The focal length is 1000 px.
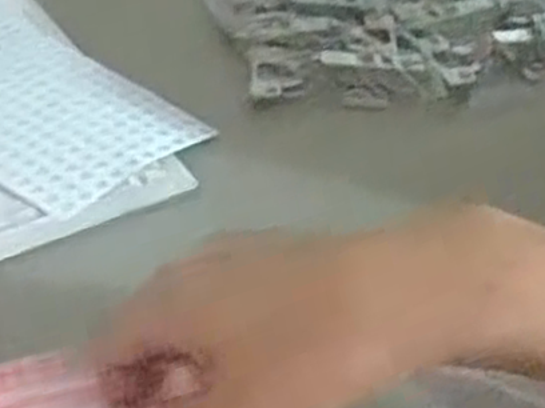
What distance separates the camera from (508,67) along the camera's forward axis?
0.654 meters

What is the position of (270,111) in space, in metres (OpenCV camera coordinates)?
(-0.001, -0.057, 0.619)

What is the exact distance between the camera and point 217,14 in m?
0.699

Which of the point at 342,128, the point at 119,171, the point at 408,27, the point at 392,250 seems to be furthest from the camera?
the point at 408,27

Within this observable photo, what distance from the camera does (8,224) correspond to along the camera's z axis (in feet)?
1.708

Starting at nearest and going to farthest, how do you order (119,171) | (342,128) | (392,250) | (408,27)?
(392,250), (119,171), (342,128), (408,27)

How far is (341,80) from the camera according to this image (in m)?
0.632

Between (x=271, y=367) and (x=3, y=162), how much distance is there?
29.7cm

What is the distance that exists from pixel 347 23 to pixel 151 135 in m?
0.175

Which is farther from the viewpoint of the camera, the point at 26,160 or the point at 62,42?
the point at 62,42

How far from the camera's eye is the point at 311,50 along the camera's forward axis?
25.56 inches

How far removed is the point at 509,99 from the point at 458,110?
0.041 meters

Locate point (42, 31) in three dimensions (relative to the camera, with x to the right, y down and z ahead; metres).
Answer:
(-0.159, -0.119, 0.684)

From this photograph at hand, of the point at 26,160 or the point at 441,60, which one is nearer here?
the point at 26,160

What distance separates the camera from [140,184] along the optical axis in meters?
0.545

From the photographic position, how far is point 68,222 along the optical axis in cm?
52.1

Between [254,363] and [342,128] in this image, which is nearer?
[254,363]

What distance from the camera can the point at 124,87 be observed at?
628mm

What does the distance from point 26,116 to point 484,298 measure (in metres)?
0.374

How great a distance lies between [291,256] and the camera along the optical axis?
31.9 centimetres

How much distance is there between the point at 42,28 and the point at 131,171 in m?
0.187

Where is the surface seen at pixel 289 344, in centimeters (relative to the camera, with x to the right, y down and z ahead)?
(0.5, 4.4, 31.4)

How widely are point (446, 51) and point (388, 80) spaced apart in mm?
55
